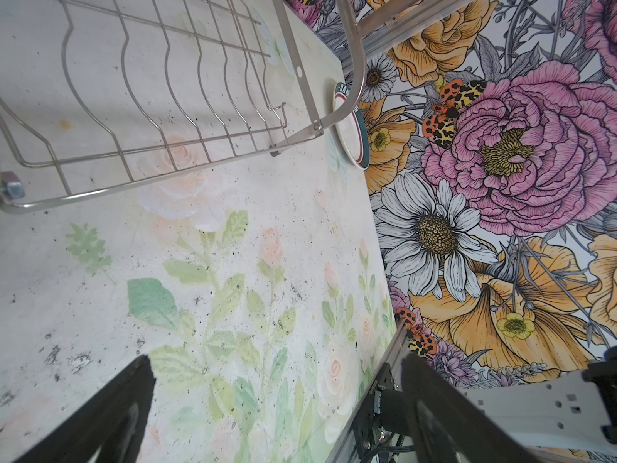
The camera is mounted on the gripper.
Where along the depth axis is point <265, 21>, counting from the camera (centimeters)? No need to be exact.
42

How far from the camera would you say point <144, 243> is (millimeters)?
198

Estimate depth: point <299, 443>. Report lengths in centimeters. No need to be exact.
32

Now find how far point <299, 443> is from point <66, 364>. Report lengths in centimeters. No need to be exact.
28

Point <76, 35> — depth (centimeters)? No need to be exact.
17

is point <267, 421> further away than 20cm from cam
yes

